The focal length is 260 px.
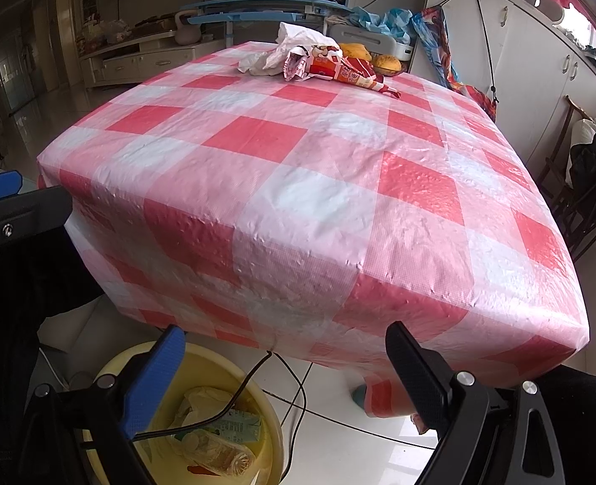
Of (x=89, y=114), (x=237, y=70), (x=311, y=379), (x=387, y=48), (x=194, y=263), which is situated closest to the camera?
(x=194, y=263)

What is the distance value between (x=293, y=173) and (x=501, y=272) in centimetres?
12.9

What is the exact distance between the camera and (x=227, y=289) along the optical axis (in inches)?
5.81

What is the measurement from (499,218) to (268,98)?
21.6 cm

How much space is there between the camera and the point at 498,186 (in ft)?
0.557

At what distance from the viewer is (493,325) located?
0.317 ft

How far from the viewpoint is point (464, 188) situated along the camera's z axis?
0.511 feet

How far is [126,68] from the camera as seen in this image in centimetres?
128.4

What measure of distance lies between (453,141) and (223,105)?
0.723ft

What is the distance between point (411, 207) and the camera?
13.2 centimetres

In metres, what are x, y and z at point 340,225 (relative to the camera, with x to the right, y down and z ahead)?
(0.019, -0.008, 0.116)

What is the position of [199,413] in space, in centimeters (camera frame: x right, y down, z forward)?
(-15.9, 27.7, 33.1)

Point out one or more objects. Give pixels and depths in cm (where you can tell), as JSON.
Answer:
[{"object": "yellow basin", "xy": [259, 399], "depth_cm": 21.1}, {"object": "crumpled white plastic bag", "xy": [286, 51], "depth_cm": 21.8}, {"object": "red snack wrapper", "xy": [339, 69], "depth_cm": 24.7}, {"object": "black cable", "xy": [298, 380]}, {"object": "red-and-white checked table", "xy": [305, 175], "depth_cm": 13.8}]

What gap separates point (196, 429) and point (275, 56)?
0.533 metres

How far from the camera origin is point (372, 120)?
0.207m

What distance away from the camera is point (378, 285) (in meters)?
0.104

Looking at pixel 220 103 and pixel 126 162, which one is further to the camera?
pixel 220 103
